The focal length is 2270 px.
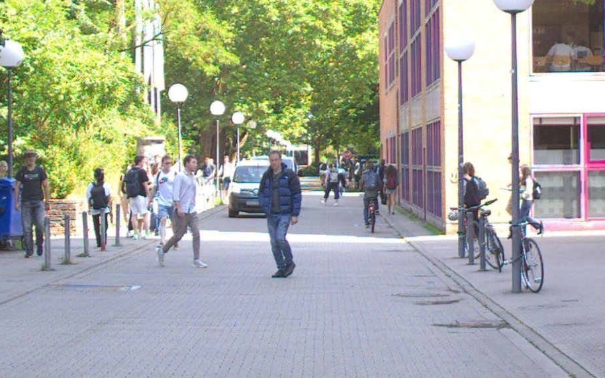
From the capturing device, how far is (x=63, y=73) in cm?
5205

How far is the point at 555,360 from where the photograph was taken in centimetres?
1827

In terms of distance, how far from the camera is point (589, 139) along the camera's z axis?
62910mm

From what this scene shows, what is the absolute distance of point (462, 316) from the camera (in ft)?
78.0

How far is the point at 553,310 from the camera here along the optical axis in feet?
78.8

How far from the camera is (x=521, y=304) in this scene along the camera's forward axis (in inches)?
997
